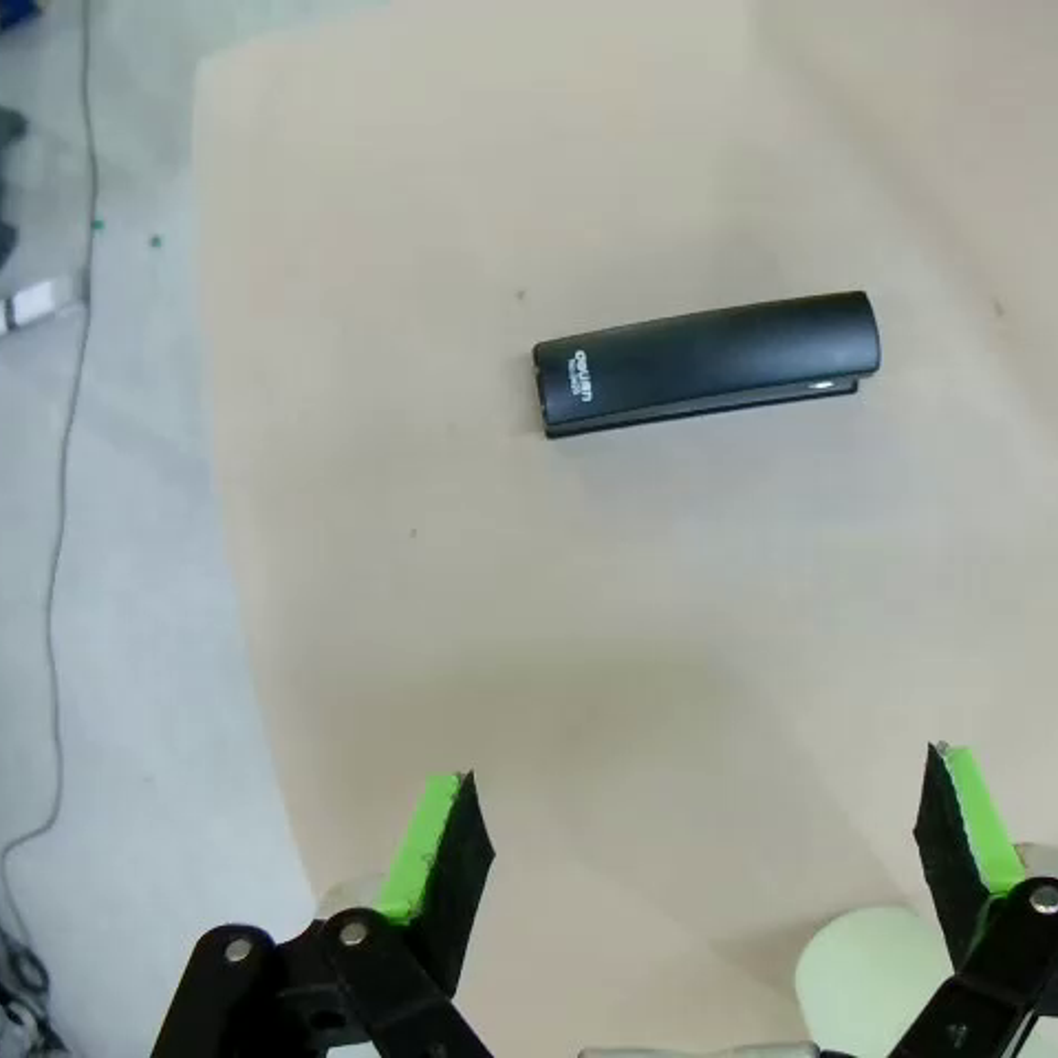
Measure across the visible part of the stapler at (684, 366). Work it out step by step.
Real size ≈ 11.2 cm
Edges: (539, 388), (879, 337)
Apparent size = √((879 − 539)² + (388 − 337)²) = 344 px
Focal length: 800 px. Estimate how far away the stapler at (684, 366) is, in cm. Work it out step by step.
Depth = focal length × real size / apparent size = 800 × 11.2 / 344 = 26.0 cm
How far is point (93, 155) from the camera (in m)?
1.016
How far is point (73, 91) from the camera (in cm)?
100.4
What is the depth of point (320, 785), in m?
0.292
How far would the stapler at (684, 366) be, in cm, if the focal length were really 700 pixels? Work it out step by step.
Depth = focal length × real size / apparent size = 700 × 11.2 / 344 = 22.8 cm
